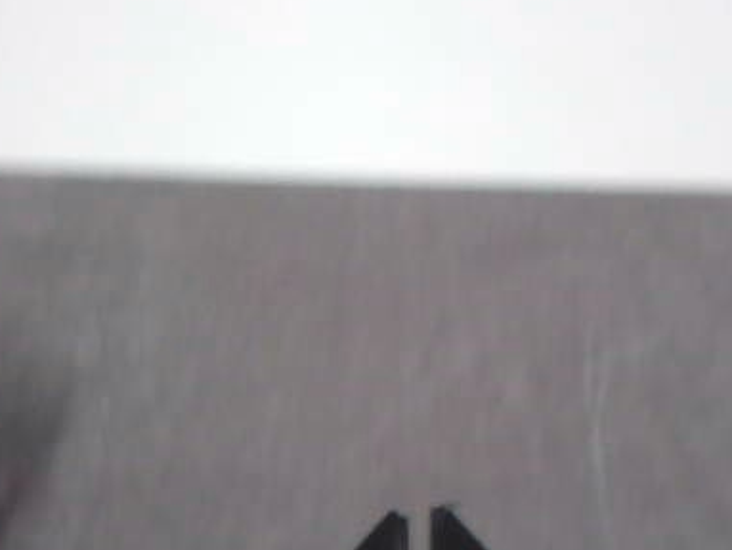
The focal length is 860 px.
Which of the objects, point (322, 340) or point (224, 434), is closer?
point (224, 434)

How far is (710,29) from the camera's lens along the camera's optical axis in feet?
2.305

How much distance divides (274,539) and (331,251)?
287mm

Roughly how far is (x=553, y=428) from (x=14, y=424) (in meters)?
0.267

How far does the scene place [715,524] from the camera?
0.379 meters

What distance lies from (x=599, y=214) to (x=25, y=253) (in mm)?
438

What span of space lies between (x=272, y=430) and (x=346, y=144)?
14.39 inches

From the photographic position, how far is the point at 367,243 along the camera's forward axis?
634 millimetres

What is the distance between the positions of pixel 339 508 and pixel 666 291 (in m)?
0.317

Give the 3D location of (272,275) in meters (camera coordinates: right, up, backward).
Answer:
(-0.062, -0.001, -0.577)

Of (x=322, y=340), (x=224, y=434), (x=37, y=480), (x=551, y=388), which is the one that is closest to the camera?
(x=37, y=480)

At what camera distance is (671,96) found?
726 millimetres

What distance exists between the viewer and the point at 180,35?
0.702m

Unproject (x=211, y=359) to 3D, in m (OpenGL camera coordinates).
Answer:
(-0.086, -0.047, -0.482)

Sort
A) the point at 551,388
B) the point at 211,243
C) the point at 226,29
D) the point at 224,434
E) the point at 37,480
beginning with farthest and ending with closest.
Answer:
the point at 226,29 → the point at 211,243 → the point at 551,388 → the point at 224,434 → the point at 37,480

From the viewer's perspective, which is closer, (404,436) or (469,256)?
(404,436)

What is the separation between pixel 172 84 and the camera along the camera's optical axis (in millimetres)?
718

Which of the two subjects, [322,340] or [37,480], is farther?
[322,340]

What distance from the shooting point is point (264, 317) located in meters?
0.527

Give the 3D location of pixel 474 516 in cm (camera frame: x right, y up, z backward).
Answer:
(4.9, -10.8, -37.7)

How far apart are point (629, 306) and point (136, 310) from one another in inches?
12.44

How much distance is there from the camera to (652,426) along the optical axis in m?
0.444

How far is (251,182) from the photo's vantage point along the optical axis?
0.731 m
